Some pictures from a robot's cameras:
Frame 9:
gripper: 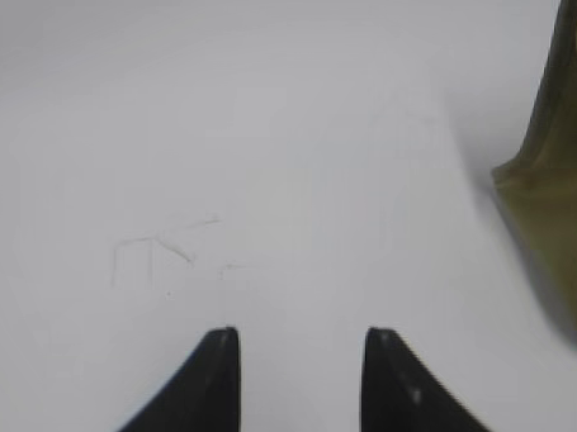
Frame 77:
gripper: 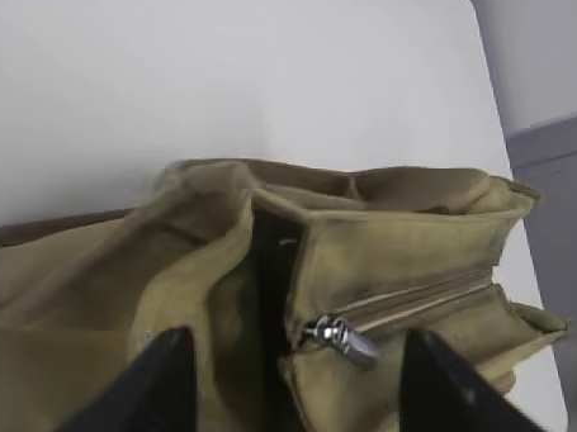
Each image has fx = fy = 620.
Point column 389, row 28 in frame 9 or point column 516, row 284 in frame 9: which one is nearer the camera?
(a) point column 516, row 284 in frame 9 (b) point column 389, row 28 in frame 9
(a)
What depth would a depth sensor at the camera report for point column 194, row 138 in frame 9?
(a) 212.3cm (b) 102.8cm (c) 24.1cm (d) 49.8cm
(d)
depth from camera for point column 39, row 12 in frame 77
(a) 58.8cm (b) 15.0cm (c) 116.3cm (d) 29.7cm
(d)
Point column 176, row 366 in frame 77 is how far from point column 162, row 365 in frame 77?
0.4cm
